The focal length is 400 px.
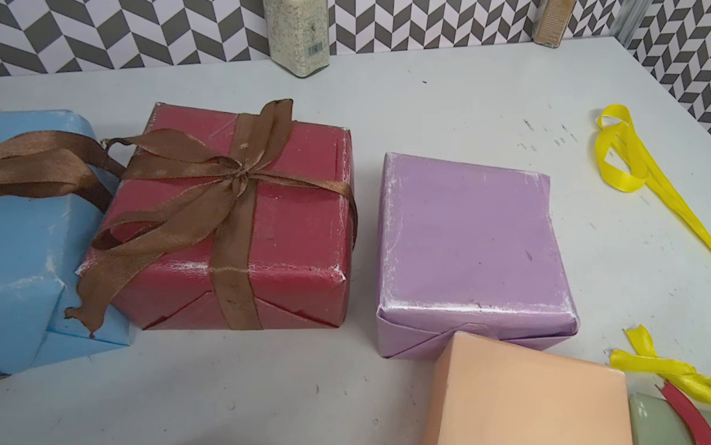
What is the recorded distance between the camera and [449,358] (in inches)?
9.64

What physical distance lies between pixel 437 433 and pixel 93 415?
0.213 meters

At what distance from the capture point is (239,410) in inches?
11.18

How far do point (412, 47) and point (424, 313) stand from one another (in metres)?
0.437

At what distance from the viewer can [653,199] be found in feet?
1.419

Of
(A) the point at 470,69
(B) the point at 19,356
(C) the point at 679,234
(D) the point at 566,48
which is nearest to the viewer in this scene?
(B) the point at 19,356

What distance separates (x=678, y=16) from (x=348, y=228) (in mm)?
703

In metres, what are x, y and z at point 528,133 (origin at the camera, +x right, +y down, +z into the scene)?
(0.228, -0.109, 0.487)

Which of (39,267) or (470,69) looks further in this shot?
(470,69)

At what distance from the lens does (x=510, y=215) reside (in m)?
0.289

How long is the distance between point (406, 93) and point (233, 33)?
20.4 centimetres

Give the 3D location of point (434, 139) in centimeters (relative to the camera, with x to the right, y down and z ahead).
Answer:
(9.7, -9.1, 46.6)

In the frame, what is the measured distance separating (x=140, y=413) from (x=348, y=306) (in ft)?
0.473

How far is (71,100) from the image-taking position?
0.466 meters

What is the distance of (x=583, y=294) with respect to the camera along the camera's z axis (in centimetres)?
34.6

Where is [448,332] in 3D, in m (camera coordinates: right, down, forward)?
(0.065, 0.071, 0.260)

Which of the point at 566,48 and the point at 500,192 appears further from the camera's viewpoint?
the point at 566,48

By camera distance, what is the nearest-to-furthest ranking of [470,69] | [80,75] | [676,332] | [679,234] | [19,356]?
[19,356] < [676,332] < [679,234] < [80,75] < [470,69]

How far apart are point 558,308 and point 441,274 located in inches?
3.28

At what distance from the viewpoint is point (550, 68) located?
1.937 ft

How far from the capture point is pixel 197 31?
0.492 meters

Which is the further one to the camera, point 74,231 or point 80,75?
point 80,75

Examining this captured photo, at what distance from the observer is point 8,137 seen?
0.296m
